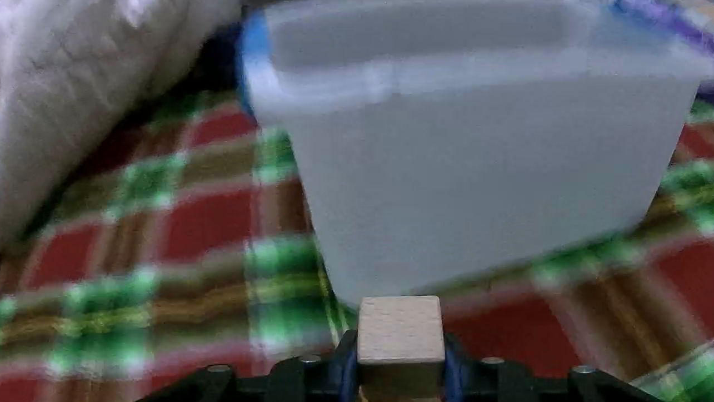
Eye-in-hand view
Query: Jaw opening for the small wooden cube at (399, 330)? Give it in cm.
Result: Approximately 2.7 cm.
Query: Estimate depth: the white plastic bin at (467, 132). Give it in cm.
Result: 16.5 cm.
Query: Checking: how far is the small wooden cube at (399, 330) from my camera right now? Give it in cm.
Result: That's 13.1 cm.
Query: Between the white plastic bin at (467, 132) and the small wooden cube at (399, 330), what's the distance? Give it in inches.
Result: About 3.4 in apart.
